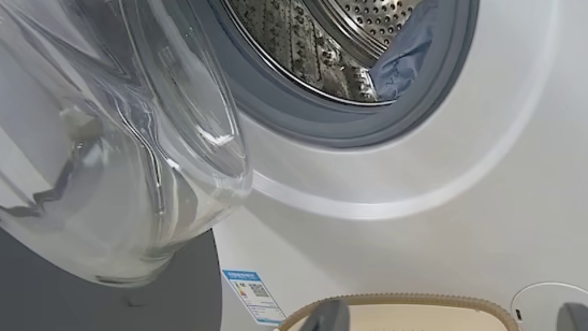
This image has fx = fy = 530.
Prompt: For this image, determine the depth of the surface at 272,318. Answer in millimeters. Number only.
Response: 768

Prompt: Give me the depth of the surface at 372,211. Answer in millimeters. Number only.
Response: 550

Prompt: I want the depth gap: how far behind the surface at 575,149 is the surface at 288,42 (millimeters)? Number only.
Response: 273

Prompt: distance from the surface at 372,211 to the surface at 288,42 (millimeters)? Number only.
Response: 231

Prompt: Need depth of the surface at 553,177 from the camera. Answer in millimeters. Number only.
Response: 407

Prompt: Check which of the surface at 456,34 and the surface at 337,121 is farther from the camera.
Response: surface at 337,121

